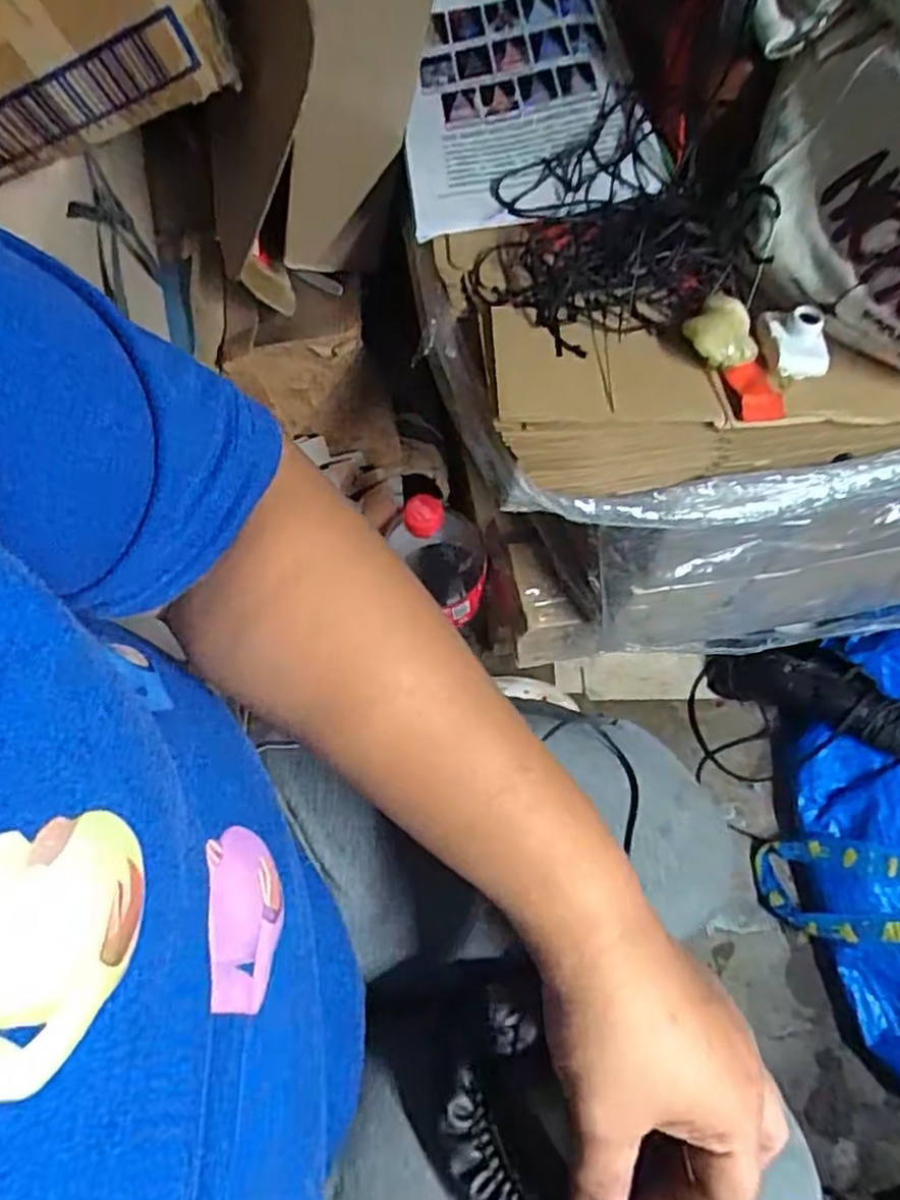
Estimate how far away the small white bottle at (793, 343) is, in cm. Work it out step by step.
Edges: (799, 305), (798, 381)
Physical size ≈ 4.2 cm
Apparent size = sqrt((799 - 798)^2 + (381 - 305)^2) = 76 px
Focal length ≈ 720 px
Depth = focal length * physical size / apparent size = 720 * 4.2 / 76 = 39.8 cm
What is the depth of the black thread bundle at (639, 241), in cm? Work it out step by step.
Edges: (547, 157), (751, 291)
Physical size ≈ 14.5 cm
Apparent size = sqrt((751 - 547)^2 + (291 - 157)^2) = 244 px
Depth = focal length * physical size / apparent size = 720 * 14.5 / 244 = 42.8 cm
